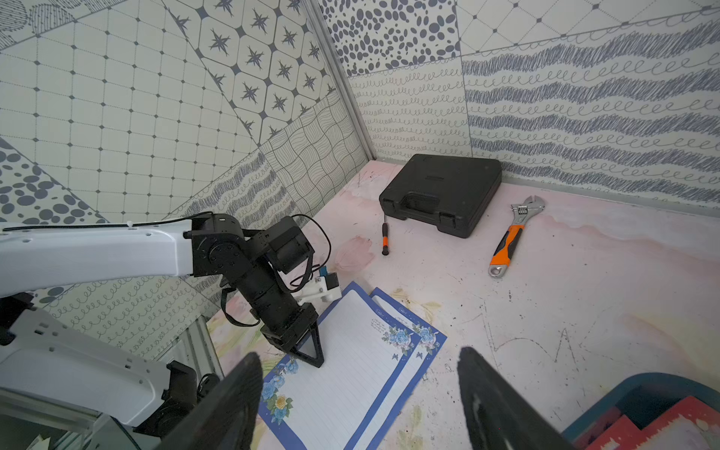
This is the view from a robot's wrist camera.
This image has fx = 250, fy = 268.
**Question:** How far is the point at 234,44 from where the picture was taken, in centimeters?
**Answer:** It's about 60.0 cm away.

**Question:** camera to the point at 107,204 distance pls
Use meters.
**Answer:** 0.525 m or so.

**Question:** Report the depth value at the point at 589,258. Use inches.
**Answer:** Depth: 16.1 in.

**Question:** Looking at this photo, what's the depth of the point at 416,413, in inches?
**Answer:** It's roughly 14.3 in from the lens.

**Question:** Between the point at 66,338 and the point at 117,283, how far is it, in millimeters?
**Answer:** Just about 314 mm.

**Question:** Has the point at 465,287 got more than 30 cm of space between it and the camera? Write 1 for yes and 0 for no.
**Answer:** 1

